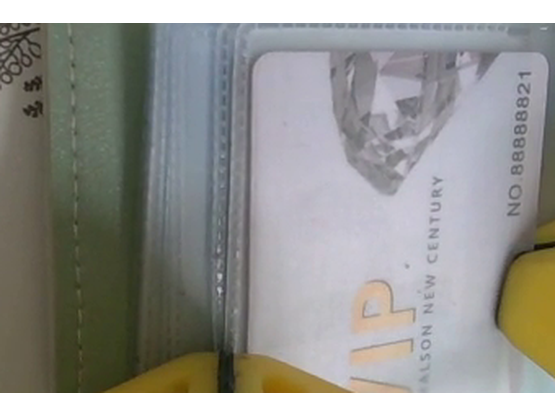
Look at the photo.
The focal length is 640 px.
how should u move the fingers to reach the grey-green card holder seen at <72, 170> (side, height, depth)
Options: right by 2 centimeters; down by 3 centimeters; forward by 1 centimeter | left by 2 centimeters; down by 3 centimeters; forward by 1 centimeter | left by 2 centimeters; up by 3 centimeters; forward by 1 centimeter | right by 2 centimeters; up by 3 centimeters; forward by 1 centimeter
left by 2 centimeters; up by 3 centimeters; forward by 1 centimeter
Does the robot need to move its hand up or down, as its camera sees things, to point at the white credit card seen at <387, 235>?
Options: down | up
up
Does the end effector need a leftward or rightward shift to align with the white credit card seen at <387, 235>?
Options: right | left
right
